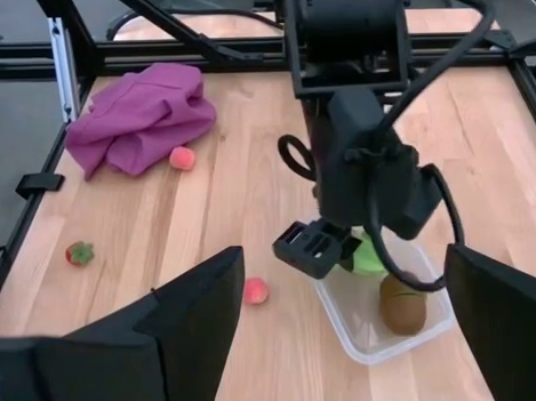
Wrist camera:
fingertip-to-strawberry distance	17 inches
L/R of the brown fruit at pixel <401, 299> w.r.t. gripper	right
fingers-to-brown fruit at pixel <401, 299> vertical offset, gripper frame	down by 7 inches
